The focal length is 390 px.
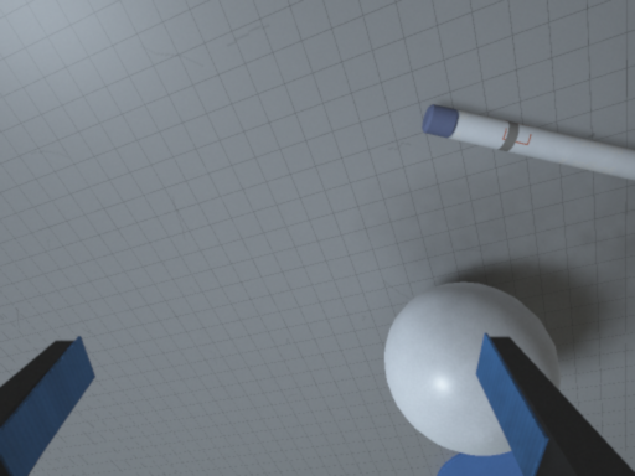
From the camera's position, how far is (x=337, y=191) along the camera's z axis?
0.166 meters

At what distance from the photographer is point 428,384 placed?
0.450ft

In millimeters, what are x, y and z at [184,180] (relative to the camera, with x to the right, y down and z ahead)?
(-58, -25, 171)

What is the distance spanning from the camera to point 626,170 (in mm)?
139

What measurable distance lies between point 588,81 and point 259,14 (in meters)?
0.117

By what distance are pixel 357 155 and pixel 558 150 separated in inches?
2.82

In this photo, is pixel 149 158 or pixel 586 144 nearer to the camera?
pixel 586 144

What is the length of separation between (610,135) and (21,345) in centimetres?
32.0

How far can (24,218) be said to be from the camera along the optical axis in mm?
190

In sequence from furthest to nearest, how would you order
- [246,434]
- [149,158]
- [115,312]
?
1. [246,434]
2. [115,312]
3. [149,158]

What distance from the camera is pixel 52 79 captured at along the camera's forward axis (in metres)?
0.155

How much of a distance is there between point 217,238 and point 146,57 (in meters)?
0.080

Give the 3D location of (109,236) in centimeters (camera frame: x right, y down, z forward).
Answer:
(-10.1, -0.1, 19.0)

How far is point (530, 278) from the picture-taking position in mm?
177

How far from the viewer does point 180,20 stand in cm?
14.0

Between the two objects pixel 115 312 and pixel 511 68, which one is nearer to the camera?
pixel 511 68

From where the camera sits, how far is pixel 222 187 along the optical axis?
171 millimetres
